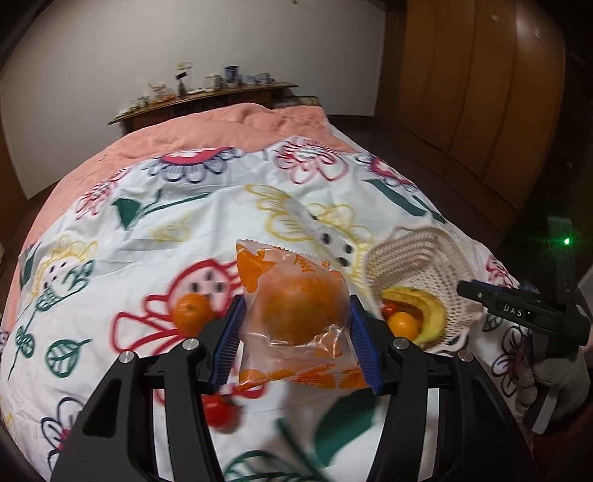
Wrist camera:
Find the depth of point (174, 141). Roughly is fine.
730mm
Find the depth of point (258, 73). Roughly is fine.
2134mm
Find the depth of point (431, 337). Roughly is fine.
214mm
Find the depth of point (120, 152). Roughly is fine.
772mm
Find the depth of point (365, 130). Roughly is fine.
3117mm
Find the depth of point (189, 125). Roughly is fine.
741mm
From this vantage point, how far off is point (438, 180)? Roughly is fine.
1687mm
